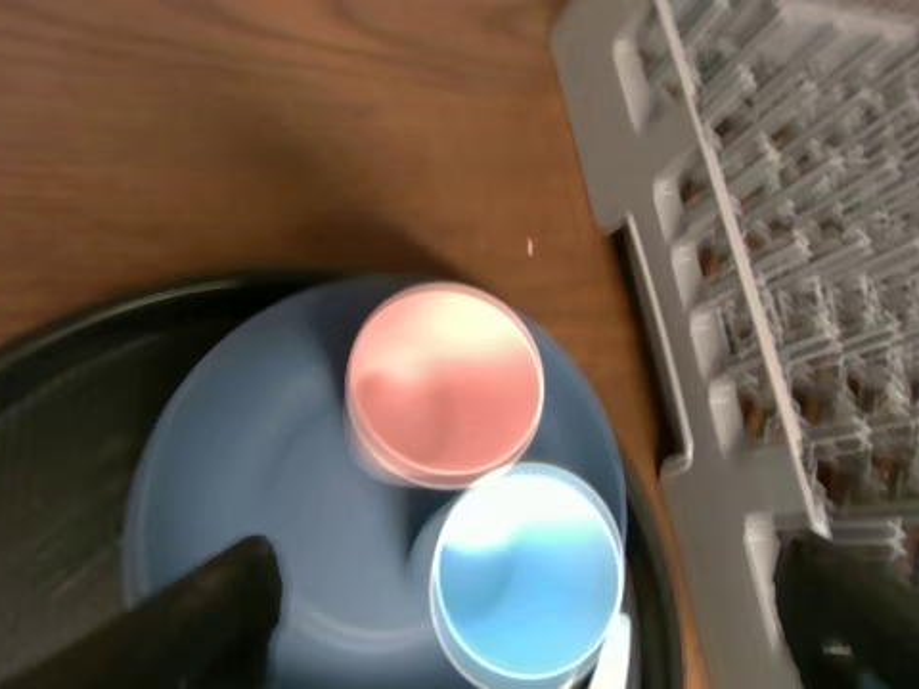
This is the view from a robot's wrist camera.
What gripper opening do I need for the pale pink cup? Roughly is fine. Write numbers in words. Seventy-five millimetres
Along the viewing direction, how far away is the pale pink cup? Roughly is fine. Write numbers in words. Two hundred fifty-four millimetres
